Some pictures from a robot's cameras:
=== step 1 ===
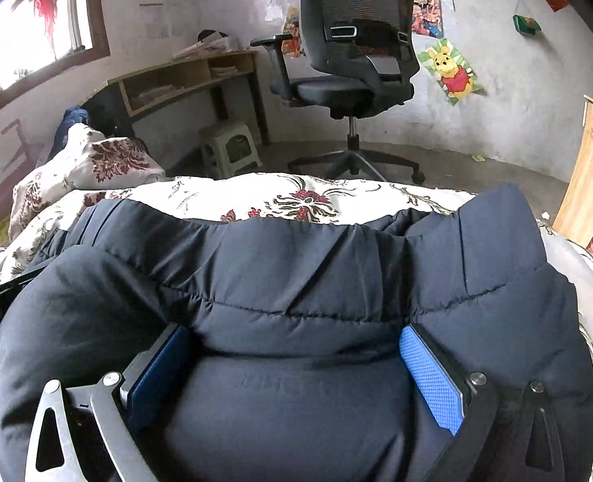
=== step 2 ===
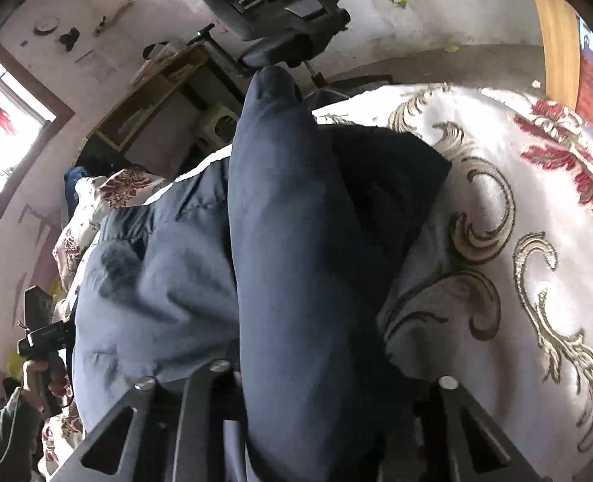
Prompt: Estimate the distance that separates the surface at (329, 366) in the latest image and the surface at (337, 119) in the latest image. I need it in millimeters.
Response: approximately 243 millimetres

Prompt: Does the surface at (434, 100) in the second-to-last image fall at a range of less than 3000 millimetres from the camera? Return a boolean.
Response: true

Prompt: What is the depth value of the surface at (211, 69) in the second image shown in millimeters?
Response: approximately 1314 millimetres

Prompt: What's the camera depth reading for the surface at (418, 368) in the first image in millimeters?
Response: approximately 81 millimetres

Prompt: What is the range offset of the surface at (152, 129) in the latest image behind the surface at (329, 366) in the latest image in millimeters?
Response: approximately 1143 millimetres

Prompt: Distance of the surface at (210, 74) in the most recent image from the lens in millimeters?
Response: approximately 1352 millimetres

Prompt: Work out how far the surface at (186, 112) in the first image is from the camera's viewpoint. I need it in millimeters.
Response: approximately 1250 millimetres

